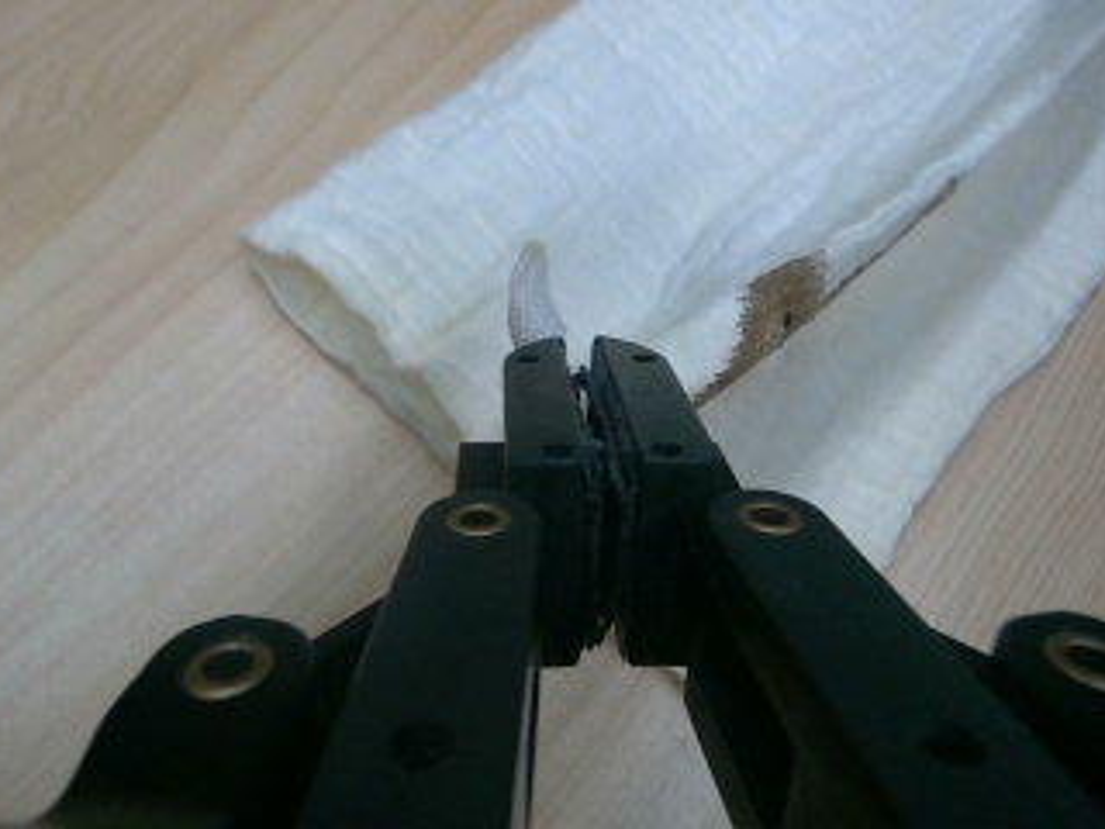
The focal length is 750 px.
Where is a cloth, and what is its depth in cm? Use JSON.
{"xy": [823, 184], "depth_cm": 19.6}
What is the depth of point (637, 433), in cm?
8.9
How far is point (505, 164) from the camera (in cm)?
18.7
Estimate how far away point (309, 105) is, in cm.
18.8
